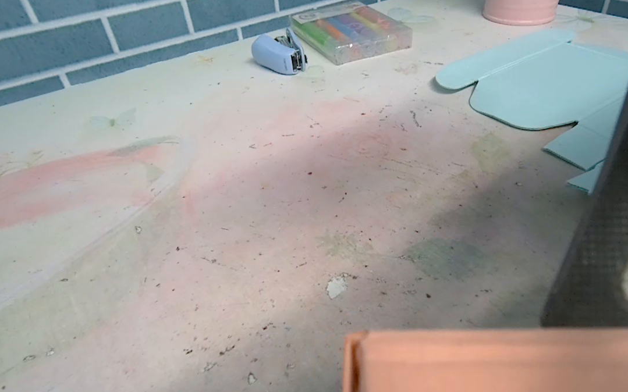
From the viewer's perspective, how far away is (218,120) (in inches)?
14.89

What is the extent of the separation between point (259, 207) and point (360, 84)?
199 mm

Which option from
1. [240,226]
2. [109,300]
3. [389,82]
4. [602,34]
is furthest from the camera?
[602,34]

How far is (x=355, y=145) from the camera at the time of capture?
320mm

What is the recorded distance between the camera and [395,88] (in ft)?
1.300

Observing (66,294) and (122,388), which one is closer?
(122,388)

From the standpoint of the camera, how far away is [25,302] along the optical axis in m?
0.227

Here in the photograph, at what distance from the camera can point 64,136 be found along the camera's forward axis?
38.2 cm

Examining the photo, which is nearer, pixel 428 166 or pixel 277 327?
pixel 277 327

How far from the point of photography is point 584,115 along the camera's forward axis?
31.4 centimetres

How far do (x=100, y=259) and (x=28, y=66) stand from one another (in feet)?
1.105

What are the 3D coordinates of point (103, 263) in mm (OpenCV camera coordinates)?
(-122, 39, 244)

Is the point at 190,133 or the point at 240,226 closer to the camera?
the point at 240,226

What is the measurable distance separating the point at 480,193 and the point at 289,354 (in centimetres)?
16.1

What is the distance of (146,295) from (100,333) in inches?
1.06

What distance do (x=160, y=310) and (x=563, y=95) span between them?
1.181 feet

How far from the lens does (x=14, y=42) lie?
0.470 meters

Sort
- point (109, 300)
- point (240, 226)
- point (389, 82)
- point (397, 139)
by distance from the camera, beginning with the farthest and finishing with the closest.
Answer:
point (389, 82) → point (397, 139) → point (240, 226) → point (109, 300)

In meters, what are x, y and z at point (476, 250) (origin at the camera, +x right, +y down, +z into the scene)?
(0.094, 0.030, 0.213)

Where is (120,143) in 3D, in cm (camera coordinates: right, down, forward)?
(-16.1, -3.8, 36.1)

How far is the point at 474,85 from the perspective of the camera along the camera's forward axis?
38.4cm

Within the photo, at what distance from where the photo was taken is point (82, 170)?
333 millimetres

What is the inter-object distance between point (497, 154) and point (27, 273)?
0.316 m
